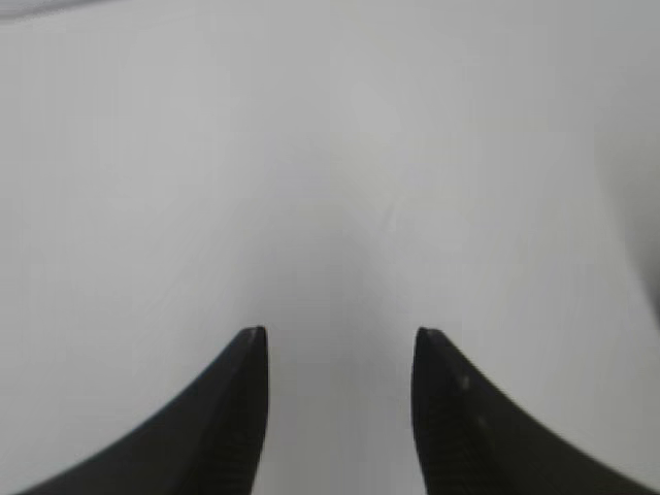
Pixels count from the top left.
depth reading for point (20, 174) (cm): 30
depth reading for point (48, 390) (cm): 26
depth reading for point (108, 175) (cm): 29
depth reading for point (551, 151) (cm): 28
